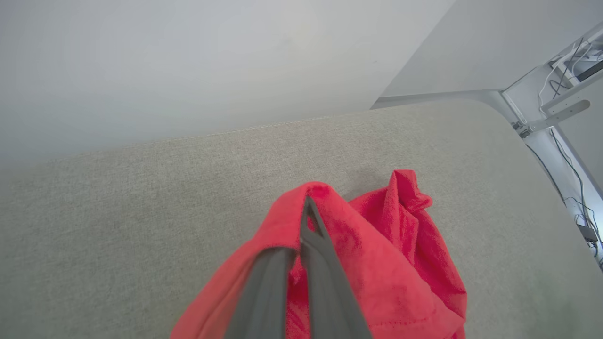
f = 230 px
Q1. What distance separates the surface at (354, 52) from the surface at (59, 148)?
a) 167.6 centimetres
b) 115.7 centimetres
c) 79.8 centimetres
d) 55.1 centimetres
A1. d) 55.1 centimetres

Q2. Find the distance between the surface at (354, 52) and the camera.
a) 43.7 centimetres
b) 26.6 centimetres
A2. a) 43.7 centimetres

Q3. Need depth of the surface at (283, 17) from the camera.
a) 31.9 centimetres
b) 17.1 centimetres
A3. a) 31.9 centimetres

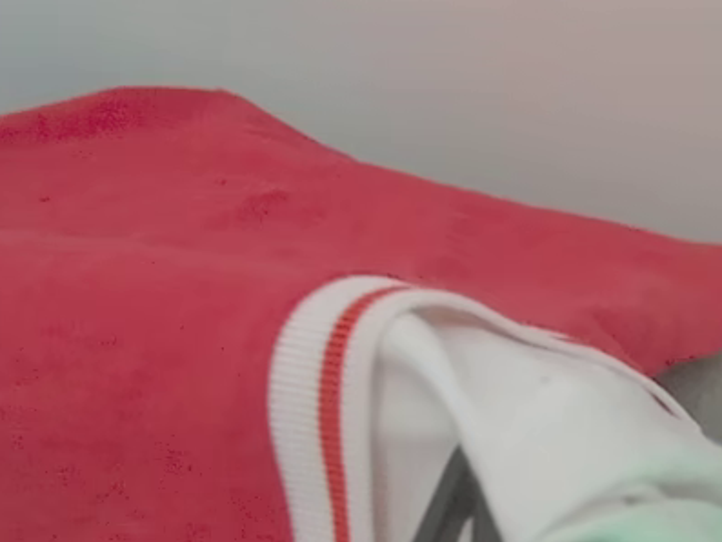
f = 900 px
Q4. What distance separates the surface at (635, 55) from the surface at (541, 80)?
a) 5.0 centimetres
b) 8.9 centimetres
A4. a) 5.0 centimetres

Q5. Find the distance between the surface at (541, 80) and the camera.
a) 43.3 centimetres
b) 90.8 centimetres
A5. a) 43.3 centimetres

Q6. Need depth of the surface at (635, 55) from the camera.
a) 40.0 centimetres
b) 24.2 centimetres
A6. a) 40.0 centimetres

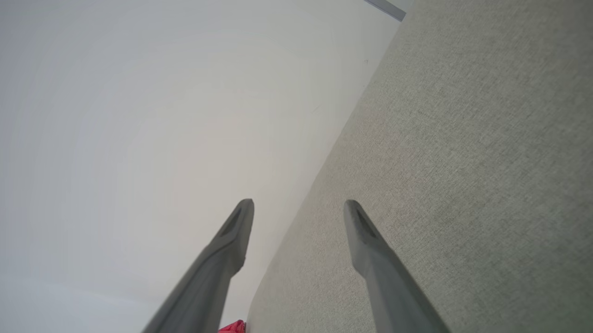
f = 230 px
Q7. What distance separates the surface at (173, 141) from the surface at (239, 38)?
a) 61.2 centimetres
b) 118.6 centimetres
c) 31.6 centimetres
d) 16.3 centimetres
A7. c) 31.6 centimetres

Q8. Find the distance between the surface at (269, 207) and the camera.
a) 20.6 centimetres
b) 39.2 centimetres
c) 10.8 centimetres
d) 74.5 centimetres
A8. d) 74.5 centimetres

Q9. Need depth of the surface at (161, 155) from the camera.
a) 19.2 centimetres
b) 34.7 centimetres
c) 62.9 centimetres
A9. c) 62.9 centimetres

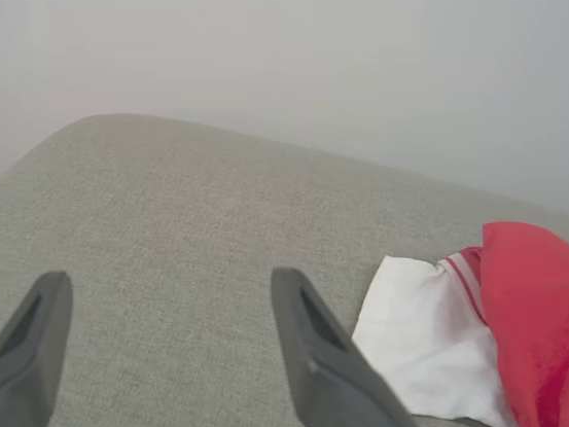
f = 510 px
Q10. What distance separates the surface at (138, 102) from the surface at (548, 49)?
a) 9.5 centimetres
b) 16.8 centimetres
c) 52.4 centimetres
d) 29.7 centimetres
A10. c) 52.4 centimetres

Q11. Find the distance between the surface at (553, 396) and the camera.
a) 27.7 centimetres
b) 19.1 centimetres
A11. a) 27.7 centimetres

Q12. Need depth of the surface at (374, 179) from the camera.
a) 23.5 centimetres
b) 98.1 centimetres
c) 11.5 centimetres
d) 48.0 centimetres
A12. d) 48.0 centimetres

